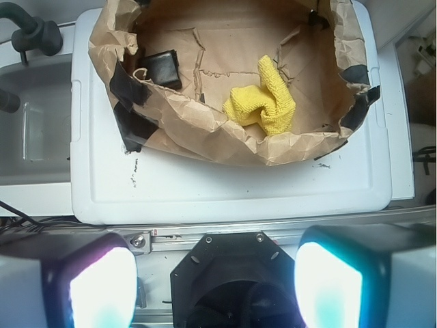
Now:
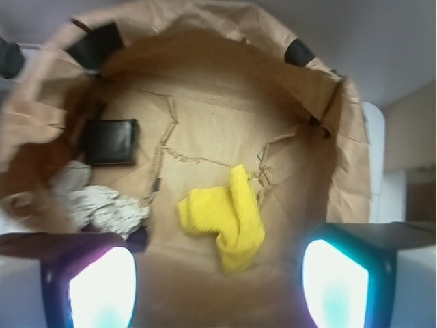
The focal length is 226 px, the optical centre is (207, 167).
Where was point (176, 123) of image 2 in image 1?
[203, 49]
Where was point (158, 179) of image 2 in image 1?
[202, 94]
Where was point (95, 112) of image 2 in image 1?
[140, 54]
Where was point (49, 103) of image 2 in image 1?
[123, 32]
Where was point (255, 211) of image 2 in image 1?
[285, 86]
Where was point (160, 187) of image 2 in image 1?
[205, 100]
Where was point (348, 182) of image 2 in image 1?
[345, 32]
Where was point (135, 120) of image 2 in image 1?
[174, 51]
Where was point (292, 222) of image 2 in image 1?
[313, 103]
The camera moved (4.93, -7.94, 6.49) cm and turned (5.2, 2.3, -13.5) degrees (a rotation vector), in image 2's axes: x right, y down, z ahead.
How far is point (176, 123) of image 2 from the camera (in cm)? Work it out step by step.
Same point in image 1: (203, 49)
Lens distortion: small
Corrected for the turn = (203, 49) rotated by (-5.2, -2.3, 13.5) degrees = (219, 75)
Parallax in y = 75 - 123 = -48 px
Pixels from centre = 75 - 167 = -92 px
Depth = (focal length × move down - pixels from centre × move ahead) / parallax = (226 × (-7.94) - (-92) × 6.49) / (-48) = (-1794.44 - (-597.08)) / (-48) = -1197.36 / (-48) = 24.9 cm
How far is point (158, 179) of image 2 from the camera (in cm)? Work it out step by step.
Same point in image 1: (202, 94)
Lens distortion: small
Corrected for the turn = (202, 94) rotated by (-5.2, -2.3, 13.5) degrees = (208, 116)
Parallax in y = 116 - 179 = -63 px
Pixels from centre = 116 - 167 = -51 px
Depth = (focal length × move down - pixels from centre × move ahead) / parallax = (226 × (-7.94) - (-51) × 6.49) / (-63) = (-1794.44 - (-330.99)) / (-63) = -1463.45 / (-63) = 23.2 cm
